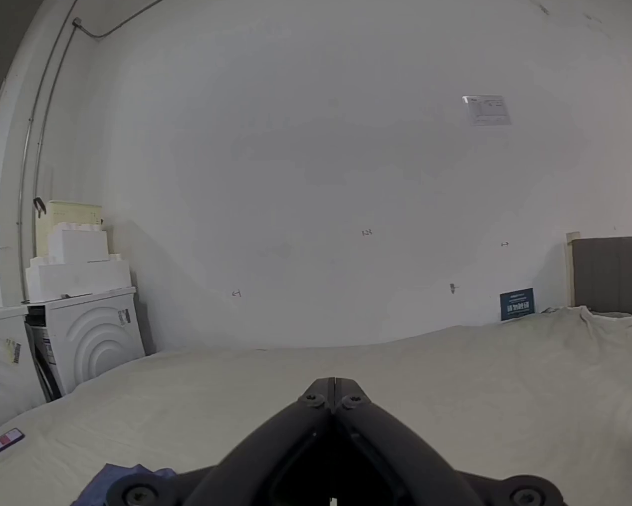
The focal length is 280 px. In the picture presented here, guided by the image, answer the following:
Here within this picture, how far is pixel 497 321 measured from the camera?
106.2 cm

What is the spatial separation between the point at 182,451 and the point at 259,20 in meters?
1.98

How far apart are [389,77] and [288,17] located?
730mm

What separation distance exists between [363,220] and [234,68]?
3.642 feet

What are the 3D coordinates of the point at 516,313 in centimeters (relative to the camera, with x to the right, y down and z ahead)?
(89.9, 27.2, 104.0)

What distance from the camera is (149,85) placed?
4.766ft

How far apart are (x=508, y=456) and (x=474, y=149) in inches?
46.68

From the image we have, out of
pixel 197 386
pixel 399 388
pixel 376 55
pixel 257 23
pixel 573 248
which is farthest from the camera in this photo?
pixel 257 23

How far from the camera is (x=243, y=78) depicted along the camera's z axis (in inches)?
51.35

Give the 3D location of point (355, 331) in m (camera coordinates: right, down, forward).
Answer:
(0.172, 0.342, 1.193)

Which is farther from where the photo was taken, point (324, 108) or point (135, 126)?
point (135, 126)

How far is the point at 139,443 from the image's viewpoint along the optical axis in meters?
0.48

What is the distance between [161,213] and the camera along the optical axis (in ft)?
4.64

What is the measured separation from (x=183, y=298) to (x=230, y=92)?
1.12 m

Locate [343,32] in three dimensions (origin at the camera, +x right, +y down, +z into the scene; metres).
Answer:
(0.126, -1.159, 1.191)

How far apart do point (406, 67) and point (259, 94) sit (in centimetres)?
74.4

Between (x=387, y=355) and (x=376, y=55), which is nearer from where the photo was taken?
(x=387, y=355)

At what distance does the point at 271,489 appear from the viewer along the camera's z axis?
0.05 metres

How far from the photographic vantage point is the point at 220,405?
26.99 inches

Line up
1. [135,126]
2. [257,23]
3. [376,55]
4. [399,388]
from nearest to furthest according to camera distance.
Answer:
[399,388] → [376,55] → [257,23] → [135,126]

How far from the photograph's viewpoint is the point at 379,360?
2.949ft

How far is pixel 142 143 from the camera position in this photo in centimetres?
145.0
